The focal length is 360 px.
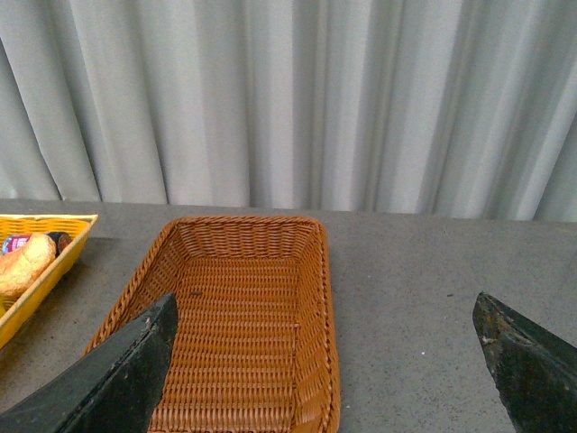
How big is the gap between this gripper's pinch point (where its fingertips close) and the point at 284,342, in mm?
341

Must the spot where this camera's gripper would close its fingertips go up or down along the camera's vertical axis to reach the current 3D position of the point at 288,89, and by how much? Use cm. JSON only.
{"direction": "up", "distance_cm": 24.7}

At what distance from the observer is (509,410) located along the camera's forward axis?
0.085 m

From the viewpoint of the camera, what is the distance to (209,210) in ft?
2.376

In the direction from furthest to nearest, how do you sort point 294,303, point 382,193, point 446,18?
1. point 382,193
2. point 446,18
3. point 294,303

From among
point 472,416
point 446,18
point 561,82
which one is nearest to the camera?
point 472,416

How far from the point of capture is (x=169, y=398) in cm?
35.8

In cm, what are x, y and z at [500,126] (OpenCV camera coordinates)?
(36.6, -16.3, 61.6)

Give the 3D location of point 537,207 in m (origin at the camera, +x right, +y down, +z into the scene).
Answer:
(0.489, -0.027, 0.699)

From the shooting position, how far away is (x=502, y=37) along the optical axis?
565mm

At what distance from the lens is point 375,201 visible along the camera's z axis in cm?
75.1

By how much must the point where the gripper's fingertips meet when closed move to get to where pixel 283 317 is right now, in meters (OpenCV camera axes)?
(-0.015, 0.100, 0.352)

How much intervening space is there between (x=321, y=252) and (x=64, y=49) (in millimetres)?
559

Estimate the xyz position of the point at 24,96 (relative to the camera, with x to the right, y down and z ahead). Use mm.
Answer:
(-457, -216, 615)

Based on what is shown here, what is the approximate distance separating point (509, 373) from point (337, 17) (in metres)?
0.614

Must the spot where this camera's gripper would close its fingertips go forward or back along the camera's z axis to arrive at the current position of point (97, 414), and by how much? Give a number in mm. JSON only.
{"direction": "back", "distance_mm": 33}

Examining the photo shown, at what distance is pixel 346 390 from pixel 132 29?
0.616m

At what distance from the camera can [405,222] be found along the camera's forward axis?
0.692 meters

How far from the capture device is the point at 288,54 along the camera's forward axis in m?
0.584

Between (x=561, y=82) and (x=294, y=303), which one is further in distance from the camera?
(x=561, y=82)

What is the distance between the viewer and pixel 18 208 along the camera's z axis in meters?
0.721

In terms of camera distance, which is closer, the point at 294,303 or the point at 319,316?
the point at 319,316

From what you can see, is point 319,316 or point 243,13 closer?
point 319,316

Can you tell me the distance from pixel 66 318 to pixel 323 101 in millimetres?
531

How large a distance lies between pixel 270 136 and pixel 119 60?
0.279m

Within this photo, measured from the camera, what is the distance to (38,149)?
695mm

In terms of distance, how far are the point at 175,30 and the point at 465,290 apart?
600 millimetres
